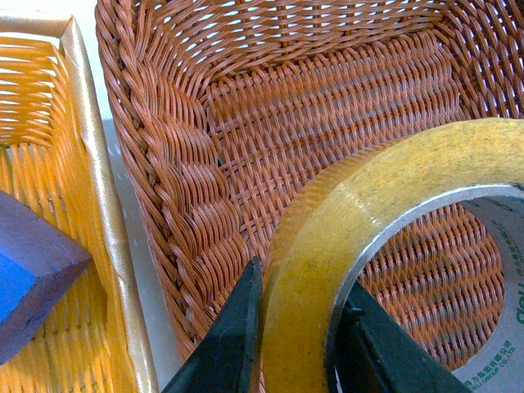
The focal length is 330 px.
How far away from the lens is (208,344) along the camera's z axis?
6.5 cm

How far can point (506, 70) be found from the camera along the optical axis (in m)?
0.208

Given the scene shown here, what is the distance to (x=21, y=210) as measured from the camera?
168 mm

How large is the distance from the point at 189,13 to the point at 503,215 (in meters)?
0.159

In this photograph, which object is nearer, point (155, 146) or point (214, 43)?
point (155, 146)

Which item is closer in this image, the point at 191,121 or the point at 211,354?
the point at 211,354

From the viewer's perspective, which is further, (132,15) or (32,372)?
(32,372)

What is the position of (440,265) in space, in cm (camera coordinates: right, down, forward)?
(11.6, 4.2, 21.0)

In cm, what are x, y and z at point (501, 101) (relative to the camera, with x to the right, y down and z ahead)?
(15.7, -6.5, 21.1)

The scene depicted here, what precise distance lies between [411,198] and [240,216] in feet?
0.414

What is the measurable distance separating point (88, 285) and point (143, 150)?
0.315 ft

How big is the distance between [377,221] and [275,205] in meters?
0.126

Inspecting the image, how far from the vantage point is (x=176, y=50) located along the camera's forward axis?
16.4 cm

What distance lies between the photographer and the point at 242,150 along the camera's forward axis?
19.5 cm

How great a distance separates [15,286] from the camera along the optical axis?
117mm

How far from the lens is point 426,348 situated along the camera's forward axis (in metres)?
0.205

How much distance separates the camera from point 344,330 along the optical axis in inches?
3.05
